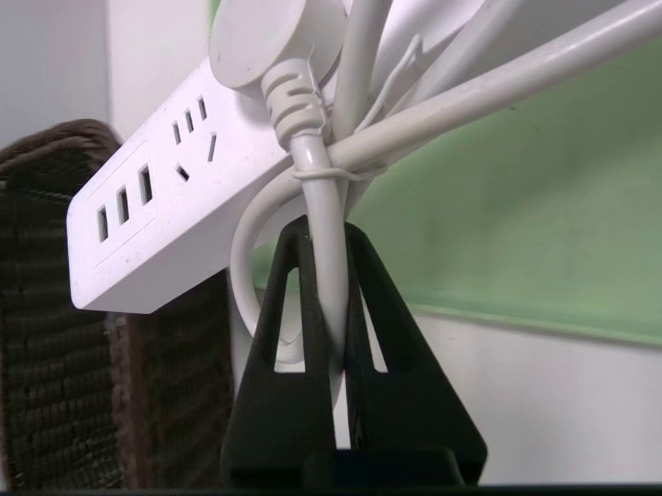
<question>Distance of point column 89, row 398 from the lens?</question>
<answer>~36.2 cm.</answer>
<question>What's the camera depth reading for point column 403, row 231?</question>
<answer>~22.4 cm.</answer>
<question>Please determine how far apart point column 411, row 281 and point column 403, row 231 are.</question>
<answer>~2.5 cm.</answer>
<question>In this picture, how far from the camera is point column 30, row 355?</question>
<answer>~32.9 cm.</answer>
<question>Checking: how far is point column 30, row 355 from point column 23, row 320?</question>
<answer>~2.9 cm.</answer>
